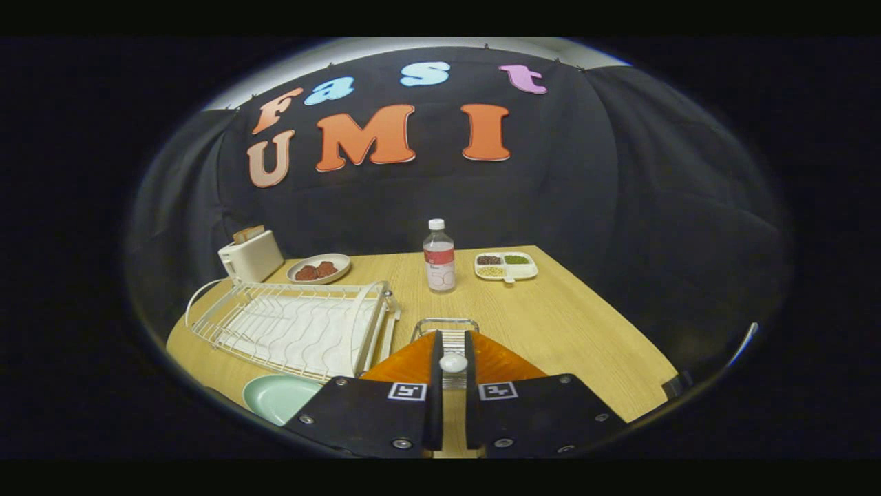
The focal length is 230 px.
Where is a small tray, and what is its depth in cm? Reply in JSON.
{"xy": [515, 271], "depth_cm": 51.9}
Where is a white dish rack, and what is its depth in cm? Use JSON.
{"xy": [301, 328], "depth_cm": 33.6}
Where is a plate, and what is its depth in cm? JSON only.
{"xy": [338, 259], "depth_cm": 62.3}
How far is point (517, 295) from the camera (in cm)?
44.6
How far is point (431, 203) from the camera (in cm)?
69.7
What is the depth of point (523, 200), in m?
0.705
